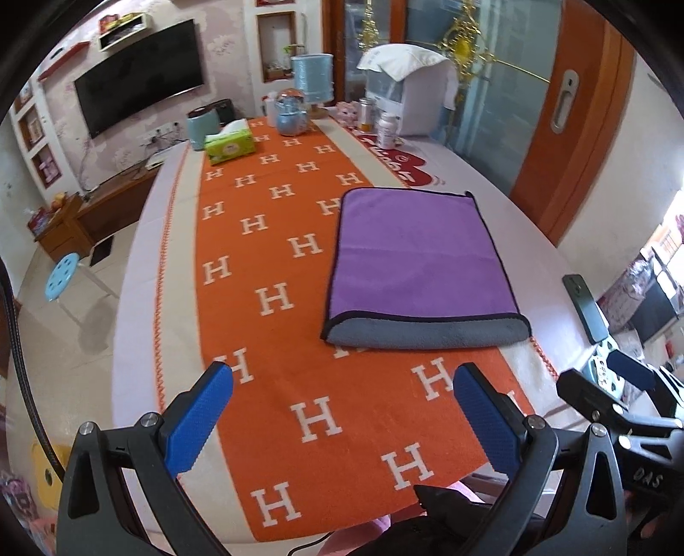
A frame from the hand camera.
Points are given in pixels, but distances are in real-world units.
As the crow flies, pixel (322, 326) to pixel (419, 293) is 14.7 centimetres.
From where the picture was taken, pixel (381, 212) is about 46.5 centimetres away.
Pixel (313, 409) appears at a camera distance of 27.6 centimetres.
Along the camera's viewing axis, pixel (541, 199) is 45.5 centimetres out.
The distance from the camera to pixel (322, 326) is 31.5 centimetres.
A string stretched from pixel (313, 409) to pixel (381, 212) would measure 35.2 centimetres.
